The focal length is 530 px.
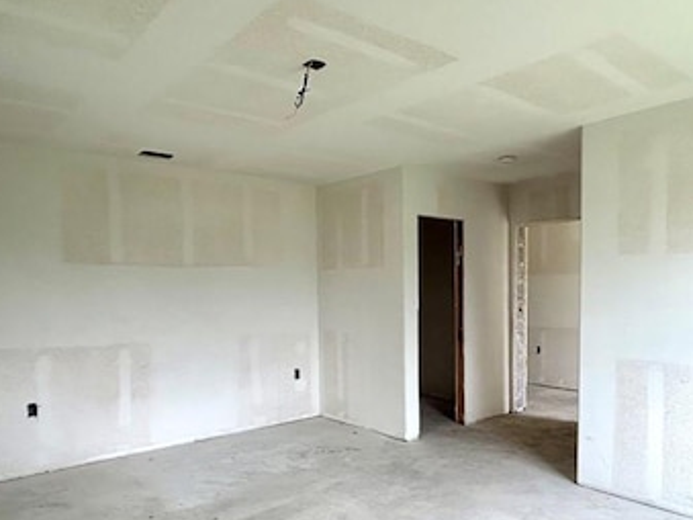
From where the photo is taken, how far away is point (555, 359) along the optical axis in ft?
23.9

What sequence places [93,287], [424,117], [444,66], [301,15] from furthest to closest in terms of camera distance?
1. [93,287]
2. [424,117]
3. [444,66]
4. [301,15]

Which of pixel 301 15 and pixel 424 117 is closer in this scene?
pixel 301 15

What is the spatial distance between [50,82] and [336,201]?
9.89 ft

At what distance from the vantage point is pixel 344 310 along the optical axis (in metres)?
5.54

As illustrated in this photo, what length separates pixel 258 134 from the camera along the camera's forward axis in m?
3.94

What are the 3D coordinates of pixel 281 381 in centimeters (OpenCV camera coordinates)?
(-67, 132, 555)

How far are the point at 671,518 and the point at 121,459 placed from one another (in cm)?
413

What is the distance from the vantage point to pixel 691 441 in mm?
3013

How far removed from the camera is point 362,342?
17.4 ft

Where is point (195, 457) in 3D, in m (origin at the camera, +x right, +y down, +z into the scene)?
(-1.27, 1.70, 4.43)

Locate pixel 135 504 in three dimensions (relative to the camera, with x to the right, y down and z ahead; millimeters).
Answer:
(-1388, 1639, 3460)

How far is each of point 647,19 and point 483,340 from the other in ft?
12.7

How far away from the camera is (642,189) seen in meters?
3.33

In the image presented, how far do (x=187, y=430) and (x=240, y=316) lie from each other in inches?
46.8

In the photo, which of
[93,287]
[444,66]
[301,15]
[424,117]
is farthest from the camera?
[93,287]

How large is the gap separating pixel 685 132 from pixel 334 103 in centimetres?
212

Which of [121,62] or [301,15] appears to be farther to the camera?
[121,62]

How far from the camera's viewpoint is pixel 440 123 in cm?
366

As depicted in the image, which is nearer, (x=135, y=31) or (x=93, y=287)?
(x=135, y=31)

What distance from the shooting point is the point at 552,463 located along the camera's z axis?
4.03 meters

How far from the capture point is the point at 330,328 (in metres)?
5.71

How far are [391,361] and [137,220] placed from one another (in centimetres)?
259
